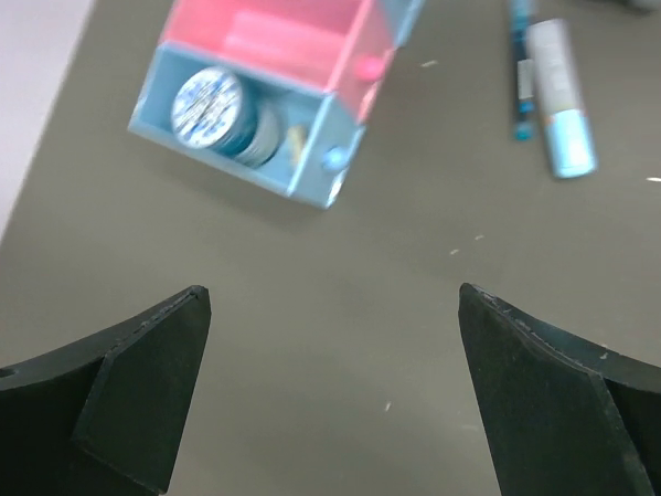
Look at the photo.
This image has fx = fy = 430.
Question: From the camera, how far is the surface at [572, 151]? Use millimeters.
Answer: 295 mm.

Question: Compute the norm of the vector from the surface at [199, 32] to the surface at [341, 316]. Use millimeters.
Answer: 279 mm.

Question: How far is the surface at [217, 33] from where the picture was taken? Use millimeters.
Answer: 398 mm.

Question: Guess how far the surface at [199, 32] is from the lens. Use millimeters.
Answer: 378 mm.

